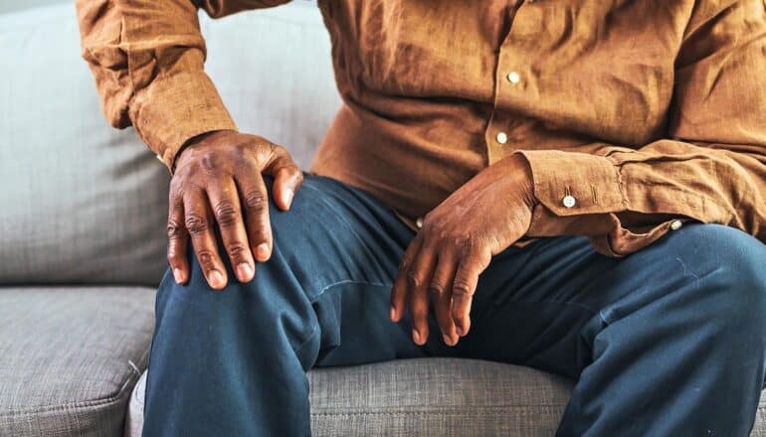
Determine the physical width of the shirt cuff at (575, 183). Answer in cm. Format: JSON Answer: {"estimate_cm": 6.6}
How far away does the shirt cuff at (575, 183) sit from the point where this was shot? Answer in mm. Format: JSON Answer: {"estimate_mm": 1283}
